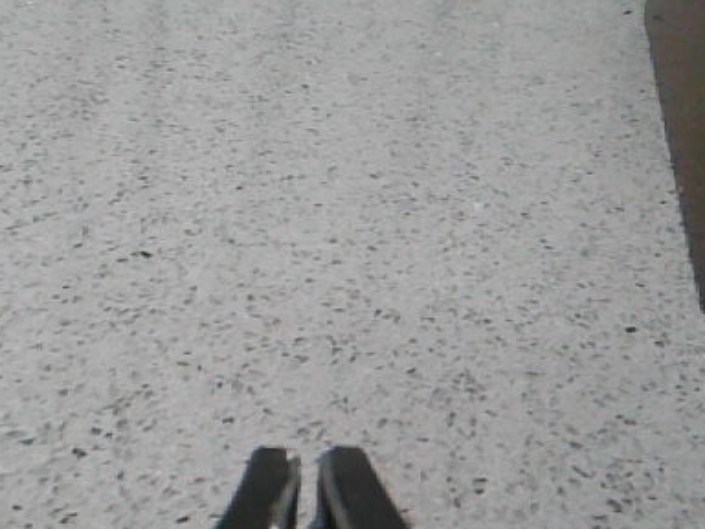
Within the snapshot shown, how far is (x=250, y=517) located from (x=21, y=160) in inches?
7.65

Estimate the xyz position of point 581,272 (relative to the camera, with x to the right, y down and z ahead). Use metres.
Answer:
(0.063, 0.002, 0.253)

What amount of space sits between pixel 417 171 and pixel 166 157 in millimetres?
79

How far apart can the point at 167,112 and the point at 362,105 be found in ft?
0.229

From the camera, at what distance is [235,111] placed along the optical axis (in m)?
0.303

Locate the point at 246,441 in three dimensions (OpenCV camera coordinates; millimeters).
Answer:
(-22, 36, 184)

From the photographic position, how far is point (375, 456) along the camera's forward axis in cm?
18.6

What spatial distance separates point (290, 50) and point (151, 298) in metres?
0.166

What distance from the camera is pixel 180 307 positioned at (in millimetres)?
215

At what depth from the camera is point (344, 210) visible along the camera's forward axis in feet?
0.858

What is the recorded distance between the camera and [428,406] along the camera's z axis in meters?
0.200

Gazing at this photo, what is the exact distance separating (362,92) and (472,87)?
4.6cm

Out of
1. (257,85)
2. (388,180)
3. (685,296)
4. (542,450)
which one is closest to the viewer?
(542,450)

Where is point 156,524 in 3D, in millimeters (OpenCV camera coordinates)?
(-36, 47, 165)

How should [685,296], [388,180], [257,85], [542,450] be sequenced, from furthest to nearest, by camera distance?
[257,85] → [388,180] → [685,296] → [542,450]

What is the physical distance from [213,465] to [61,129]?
0.142 meters

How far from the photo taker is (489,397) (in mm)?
206

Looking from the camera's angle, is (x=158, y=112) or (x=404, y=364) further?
(x=158, y=112)

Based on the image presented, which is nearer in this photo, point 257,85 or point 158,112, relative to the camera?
point 158,112

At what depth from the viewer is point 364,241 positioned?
250 mm

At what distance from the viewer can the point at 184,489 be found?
0.563ft

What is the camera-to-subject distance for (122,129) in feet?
0.923

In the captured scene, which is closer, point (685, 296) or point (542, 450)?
point (542, 450)
